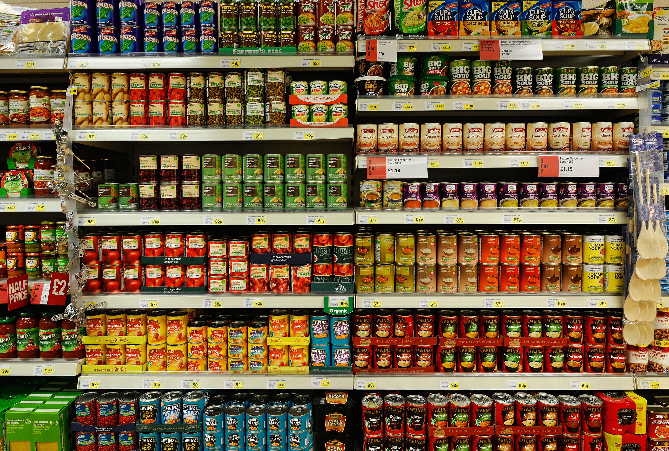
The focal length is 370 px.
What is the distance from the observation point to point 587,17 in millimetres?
2104

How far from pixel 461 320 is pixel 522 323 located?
35 cm

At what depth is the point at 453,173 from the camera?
2.61m

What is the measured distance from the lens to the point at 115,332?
6.79 feet

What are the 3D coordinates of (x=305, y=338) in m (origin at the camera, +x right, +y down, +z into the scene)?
(-0.16, 0.63, 2.05)

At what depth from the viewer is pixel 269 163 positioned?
2027 millimetres

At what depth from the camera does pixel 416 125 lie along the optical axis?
6.70 ft

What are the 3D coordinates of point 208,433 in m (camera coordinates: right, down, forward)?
(-0.66, 1.10, 1.93)

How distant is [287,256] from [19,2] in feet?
9.47

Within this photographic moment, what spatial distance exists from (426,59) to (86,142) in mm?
2043

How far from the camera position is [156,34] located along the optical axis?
6.86 feet

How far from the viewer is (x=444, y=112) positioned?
252cm

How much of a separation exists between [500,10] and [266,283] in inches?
80.1

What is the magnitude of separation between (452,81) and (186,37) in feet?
5.00

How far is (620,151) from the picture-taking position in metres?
2.04

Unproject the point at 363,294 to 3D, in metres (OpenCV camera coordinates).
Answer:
(0.16, 0.39, 2.05)

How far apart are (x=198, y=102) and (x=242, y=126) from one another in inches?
10.8

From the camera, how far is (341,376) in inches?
79.7
